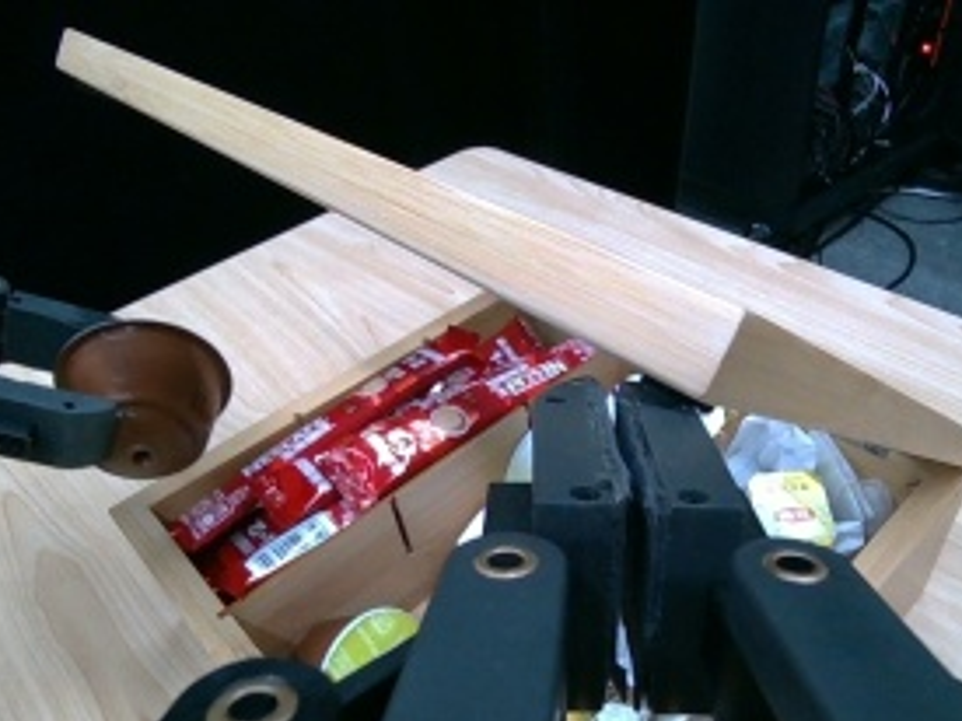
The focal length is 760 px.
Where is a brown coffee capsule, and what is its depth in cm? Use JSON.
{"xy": [141, 362], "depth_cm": 23.5}
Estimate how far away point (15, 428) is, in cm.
20.7
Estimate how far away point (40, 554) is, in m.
0.378
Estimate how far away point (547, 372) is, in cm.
33.5
